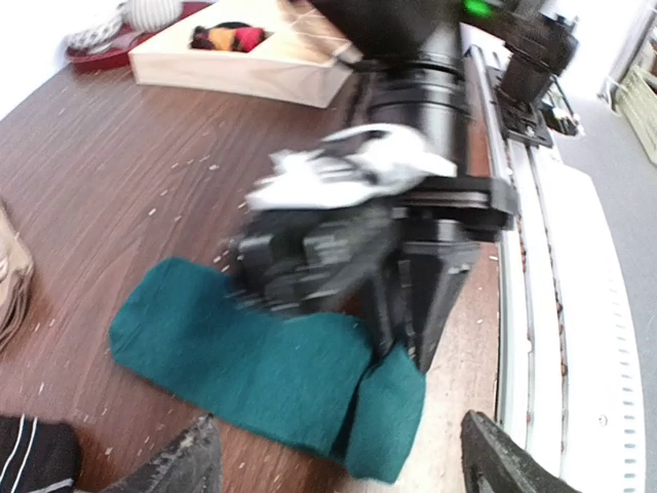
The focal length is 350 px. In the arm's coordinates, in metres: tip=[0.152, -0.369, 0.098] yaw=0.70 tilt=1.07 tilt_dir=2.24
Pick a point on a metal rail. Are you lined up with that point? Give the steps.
Metal rail: pixel (575, 308)
Going straight down, the gripper lands at: (332, 451)
Offset right in the picture: about 0.188 m
Offset up in the picture: about 0.090 m
Picture right, in the arm's axes = (cos(yaw), sin(yaw)) = (cos(0.70), sin(0.70)) = (0.765, 0.644)
Picture up, in the arm's axes = (-sin(yaw), cos(yaw)) = (-0.644, 0.765)
Move = offset right * picture right + offset up * picture up = 0.188 * (0.765, 0.644) + 0.090 * (-0.644, 0.765) = (0.086, 0.190) m
Goal = tip + move = (0.152, -0.369) + (0.086, 0.190) = (0.238, -0.179) m
Distance to move = sqrt(0.086^2 + 0.190^2) = 0.209 m
Lined up (within 0.02 m)? 0.209 >= 0.02, so no
